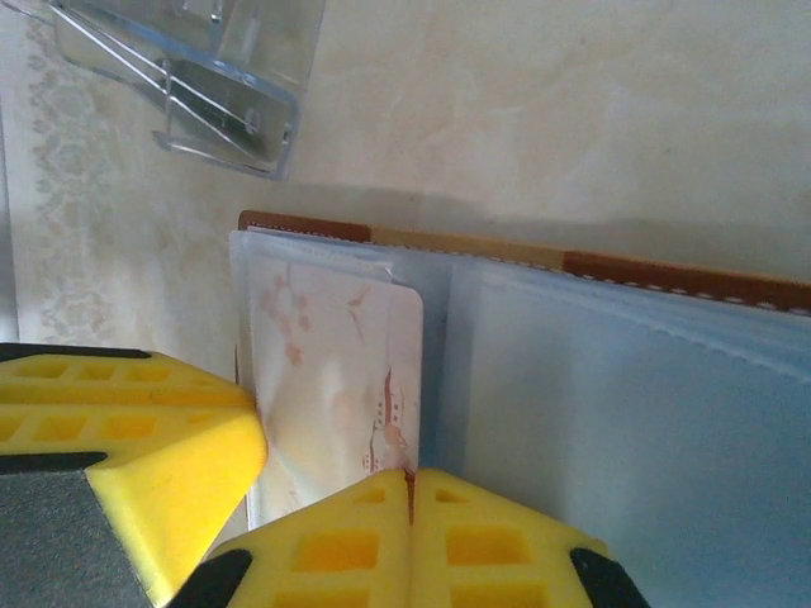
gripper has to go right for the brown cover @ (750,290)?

Yep.

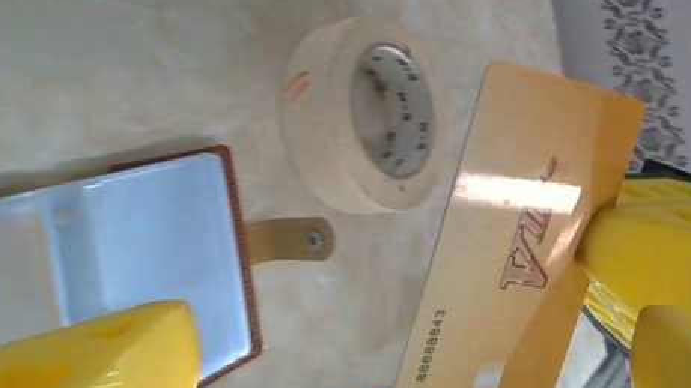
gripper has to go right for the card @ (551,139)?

Yep.

